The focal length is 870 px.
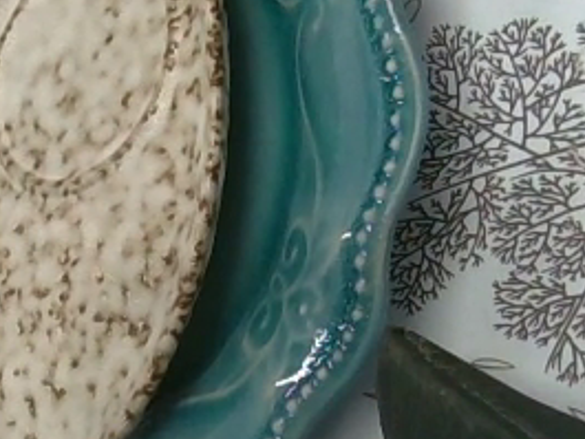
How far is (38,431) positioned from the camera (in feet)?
0.66

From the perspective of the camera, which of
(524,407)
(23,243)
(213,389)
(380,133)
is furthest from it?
(23,243)

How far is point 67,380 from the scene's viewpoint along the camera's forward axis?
0.20 m

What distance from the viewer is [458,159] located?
0.587 feet

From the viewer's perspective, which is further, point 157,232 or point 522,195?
point 157,232

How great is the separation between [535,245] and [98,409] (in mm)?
98

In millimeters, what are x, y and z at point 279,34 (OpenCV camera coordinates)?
(-3, -41, 195)

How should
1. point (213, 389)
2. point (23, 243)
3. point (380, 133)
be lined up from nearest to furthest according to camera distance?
point (380, 133), point (213, 389), point (23, 243)

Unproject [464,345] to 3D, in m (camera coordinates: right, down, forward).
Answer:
(0.032, 0.024, 0.173)

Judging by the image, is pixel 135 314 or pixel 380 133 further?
pixel 135 314

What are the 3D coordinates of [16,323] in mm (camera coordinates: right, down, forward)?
(-70, 26, 212)

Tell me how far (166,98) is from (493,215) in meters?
0.08

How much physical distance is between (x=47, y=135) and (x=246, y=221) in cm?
6.4

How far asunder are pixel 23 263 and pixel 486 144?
115mm

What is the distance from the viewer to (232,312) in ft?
0.62

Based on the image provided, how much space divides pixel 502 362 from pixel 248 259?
0.183 ft

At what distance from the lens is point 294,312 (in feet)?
0.56

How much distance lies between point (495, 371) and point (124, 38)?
0.12 metres

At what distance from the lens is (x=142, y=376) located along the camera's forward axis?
0.18m

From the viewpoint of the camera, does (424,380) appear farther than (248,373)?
No

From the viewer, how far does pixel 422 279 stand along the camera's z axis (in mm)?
179

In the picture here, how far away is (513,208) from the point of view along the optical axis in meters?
0.17

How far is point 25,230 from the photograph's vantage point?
8.54 inches
